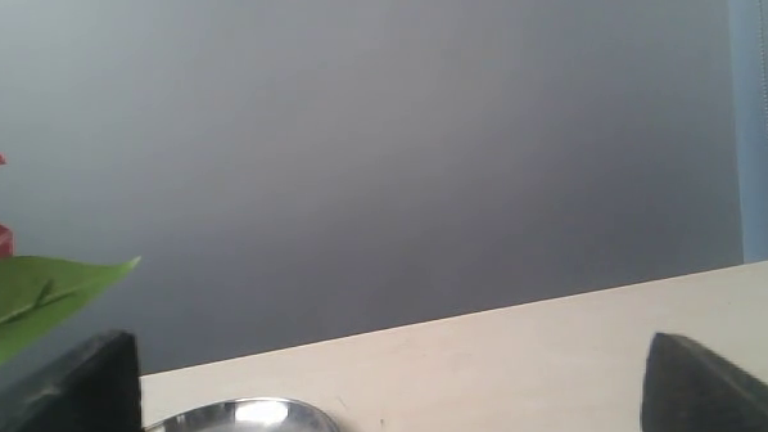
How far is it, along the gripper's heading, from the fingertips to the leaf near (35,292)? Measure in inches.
4.8 in more.
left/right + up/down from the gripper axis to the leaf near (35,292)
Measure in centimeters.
Move the gripper 14.0 cm left and 4.5 cm down.
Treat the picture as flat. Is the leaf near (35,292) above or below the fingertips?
In the picture, the leaf near (35,292) is above the fingertips.
